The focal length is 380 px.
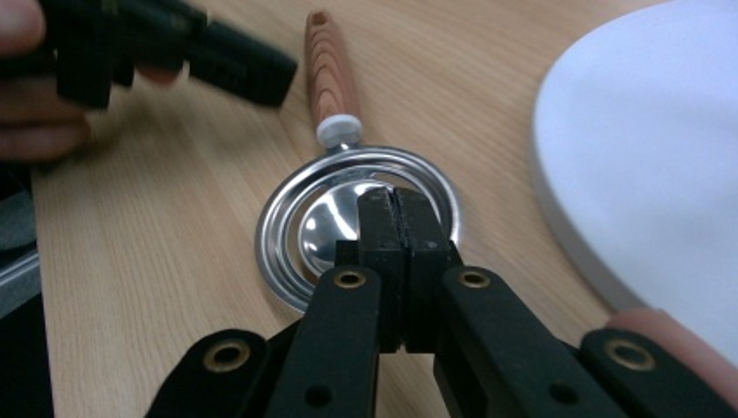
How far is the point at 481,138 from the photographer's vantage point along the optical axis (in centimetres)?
16.6

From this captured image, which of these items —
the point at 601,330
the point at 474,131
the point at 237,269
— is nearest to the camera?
the point at 601,330

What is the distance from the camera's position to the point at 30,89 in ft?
0.51

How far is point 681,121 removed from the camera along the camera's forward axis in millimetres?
144

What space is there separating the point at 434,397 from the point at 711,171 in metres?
0.12

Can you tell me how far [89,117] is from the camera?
0.729ft

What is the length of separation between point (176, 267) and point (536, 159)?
0.479 ft

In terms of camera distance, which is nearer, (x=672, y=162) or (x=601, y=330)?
(x=601, y=330)

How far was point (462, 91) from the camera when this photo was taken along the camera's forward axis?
0.19m

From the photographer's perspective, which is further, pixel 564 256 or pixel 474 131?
pixel 474 131

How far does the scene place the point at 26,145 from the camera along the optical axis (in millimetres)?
173

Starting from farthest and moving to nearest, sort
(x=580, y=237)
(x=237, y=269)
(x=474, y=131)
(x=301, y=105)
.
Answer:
(x=301, y=105)
(x=474, y=131)
(x=237, y=269)
(x=580, y=237)

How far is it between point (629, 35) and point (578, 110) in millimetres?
59

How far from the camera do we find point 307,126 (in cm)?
18.9

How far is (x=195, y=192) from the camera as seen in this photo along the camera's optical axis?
173 millimetres

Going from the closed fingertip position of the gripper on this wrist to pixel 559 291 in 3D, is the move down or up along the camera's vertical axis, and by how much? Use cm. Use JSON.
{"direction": "down", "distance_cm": 2.0}

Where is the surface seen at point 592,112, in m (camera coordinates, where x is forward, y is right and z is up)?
(0.153, 0.092, 0.039)

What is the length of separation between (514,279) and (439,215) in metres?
0.03

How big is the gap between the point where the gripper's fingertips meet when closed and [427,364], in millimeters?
42

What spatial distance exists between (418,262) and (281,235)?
66mm

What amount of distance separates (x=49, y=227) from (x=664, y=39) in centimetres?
29.5

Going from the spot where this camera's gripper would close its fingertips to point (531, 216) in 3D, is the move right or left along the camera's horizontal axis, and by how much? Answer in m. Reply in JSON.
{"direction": "right", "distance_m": 0.051}

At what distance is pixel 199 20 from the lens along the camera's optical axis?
159 mm

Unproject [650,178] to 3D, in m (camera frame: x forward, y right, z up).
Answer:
(0.131, 0.098, 0.011)

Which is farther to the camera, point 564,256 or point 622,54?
point 622,54

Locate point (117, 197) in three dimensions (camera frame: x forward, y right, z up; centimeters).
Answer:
(17.8, -11.9, 0.5)

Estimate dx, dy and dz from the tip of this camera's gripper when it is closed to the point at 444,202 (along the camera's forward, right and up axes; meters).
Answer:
(0.020, 0.018, 0.009)
